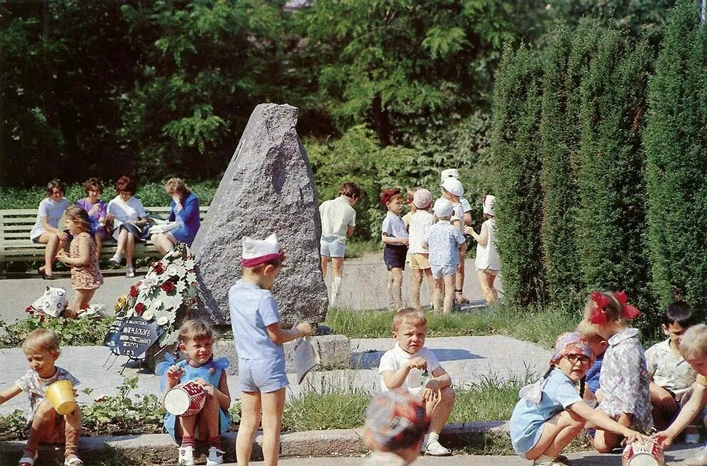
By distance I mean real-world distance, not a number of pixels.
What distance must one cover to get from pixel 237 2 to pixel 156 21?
2.02 meters

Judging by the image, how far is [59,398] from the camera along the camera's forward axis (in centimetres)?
560

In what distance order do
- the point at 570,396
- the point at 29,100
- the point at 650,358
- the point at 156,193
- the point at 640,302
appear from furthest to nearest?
the point at 29,100 > the point at 156,193 > the point at 640,302 > the point at 650,358 > the point at 570,396

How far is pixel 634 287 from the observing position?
936cm

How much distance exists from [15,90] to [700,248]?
17011 mm

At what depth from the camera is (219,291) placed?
27.0ft

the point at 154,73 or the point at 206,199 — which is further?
the point at 154,73

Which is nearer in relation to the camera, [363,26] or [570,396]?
[570,396]

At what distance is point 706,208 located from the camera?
340 inches

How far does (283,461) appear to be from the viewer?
596 cm

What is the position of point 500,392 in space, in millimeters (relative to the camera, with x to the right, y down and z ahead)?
(1075, 1167, 6867)

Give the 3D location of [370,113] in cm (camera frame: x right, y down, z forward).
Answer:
(44, -298, 2356)

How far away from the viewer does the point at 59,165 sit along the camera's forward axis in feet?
75.0

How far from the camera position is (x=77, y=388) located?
25.1 feet

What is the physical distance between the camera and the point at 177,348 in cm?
730

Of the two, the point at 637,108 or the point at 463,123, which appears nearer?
the point at 637,108

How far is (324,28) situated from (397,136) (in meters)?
3.25

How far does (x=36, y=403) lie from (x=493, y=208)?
7.50m

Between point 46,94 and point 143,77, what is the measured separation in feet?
7.73

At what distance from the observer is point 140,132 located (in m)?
23.2

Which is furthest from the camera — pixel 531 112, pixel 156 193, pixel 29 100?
pixel 29 100

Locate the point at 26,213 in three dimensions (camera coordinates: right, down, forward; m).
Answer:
(-5.61, -0.33, 16.12)

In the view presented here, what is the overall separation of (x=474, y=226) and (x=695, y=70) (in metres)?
11.2
